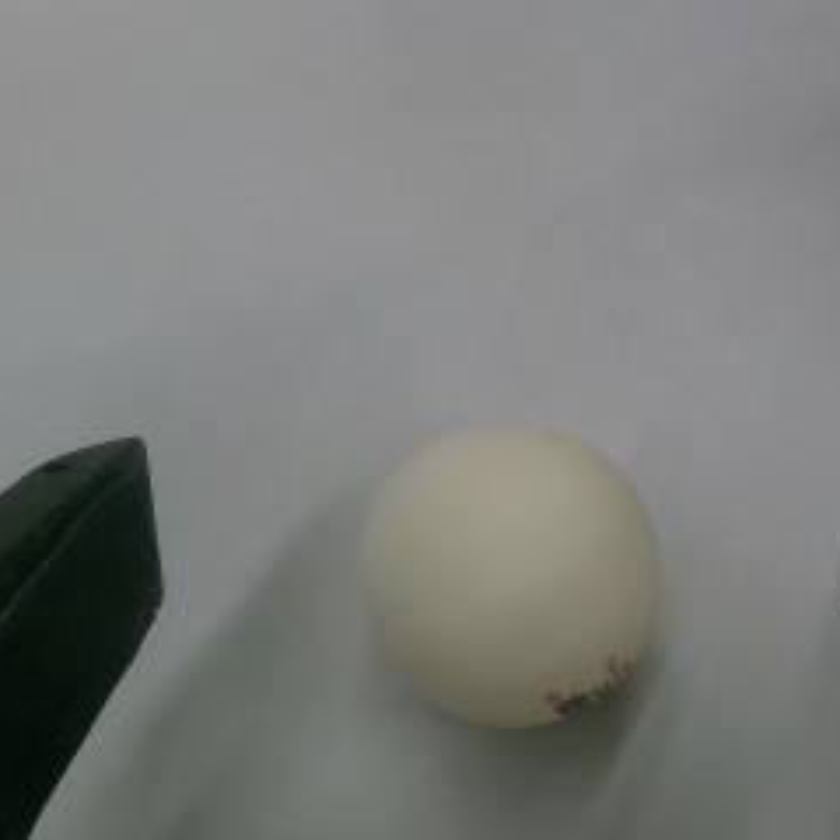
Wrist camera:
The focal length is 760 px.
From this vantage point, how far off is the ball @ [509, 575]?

3.4 in

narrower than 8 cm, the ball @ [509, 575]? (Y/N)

Y

